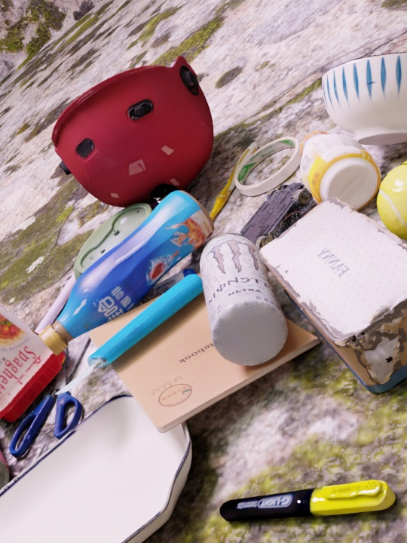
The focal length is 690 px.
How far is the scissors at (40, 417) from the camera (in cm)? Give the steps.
Edge pixels: (13, 457), (74, 397)
Actual span across the line of sight ≈ 9.2 cm
Span in pixels = sqrt((74 - 13)^2 + (457 - 397)^2) = 86 px
Depth = focal length * actual span / span in pixels = 690 * 9.2 / 86 = 73.8 cm
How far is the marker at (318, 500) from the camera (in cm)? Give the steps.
Edge pixels: (220, 510), (394, 493)
Actual span across the line of sight ≈ 11.2 cm
Span in pixels = sqrt((394 - 220)^2 + (510 - 493)^2) = 175 px
Depth = focal length * actual span / span in pixels = 690 * 11.2 / 175 = 44.2 cm
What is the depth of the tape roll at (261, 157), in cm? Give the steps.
Edge pixels: (237, 189), (299, 141)
Actual span across the line of sight ≈ 9.0 cm
Span in pixels = sqrt((299 - 237)^2 + (189 - 141)^2) = 78 px
Depth = focal length * actual span / span in pixels = 690 * 9.0 / 78 = 79.6 cm
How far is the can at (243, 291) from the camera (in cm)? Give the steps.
Edge pixels: (229, 233), (255, 365)
Actual span across the line of sight ≈ 11.4 cm
Span in pixels = sqrt((255 - 229)^2 + (365 - 233)^2) = 135 px
Depth = focal length * actual span / span in pixels = 690 * 11.4 / 135 = 58.3 cm
